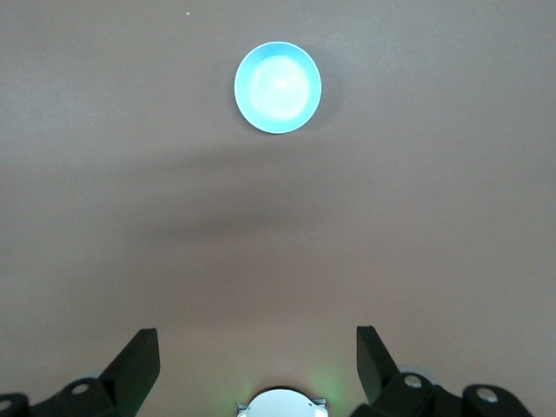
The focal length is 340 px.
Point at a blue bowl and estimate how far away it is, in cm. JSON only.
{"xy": [276, 86], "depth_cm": 49.4}
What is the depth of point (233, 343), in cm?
64.9
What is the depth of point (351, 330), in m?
0.629
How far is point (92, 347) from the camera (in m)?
0.669
